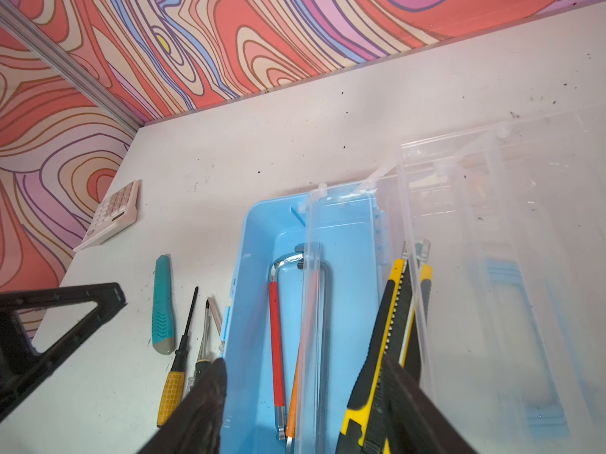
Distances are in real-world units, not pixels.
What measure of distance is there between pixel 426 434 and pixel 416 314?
13.3cm

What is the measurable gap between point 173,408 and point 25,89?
699 mm

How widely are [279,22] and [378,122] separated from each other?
0.847 ft

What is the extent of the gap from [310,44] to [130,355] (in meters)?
0.58

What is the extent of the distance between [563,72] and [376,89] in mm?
224

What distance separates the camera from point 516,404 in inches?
8.23

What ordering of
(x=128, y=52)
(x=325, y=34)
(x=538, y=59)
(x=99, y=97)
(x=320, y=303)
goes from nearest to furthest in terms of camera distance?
(x=320, y=303), (x=538, y=59), (x=325, y=34), (x=128, y=52), (x=99, y=97)

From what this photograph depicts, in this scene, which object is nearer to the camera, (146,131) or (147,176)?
(147,176)

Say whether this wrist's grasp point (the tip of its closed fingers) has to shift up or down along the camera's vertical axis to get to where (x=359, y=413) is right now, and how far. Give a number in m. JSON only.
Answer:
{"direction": "down", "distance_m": 0.067}

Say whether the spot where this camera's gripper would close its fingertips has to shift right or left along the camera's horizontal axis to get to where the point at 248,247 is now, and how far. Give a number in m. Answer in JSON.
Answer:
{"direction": "left", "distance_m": 0.063}

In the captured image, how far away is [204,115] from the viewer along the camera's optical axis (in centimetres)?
60.0

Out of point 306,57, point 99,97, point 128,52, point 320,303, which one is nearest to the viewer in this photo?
point 320,303

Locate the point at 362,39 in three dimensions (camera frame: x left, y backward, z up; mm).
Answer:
(-104, -451, 310)

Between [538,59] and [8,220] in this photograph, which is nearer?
[538,59]

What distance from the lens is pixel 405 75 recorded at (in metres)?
0.40

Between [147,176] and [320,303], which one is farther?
[147,176]

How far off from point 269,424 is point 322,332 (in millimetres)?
104

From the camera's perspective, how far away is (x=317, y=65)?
1.651 ft

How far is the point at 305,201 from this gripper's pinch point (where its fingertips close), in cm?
21.2

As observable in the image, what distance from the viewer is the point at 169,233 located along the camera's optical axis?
1.531 ft

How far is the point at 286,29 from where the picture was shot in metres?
0.46

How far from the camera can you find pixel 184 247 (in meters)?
0.44

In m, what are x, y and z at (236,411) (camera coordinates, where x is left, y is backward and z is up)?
(0.066, -0.251, -0.171)

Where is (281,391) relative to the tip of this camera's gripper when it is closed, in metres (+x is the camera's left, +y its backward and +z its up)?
(0.021, -0.178, -0.115)

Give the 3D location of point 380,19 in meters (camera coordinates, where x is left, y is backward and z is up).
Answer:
(-0.127, -0.420, 0.321)

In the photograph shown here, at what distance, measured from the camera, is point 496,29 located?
377 millimetres

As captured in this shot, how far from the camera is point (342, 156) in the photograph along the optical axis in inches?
15.16
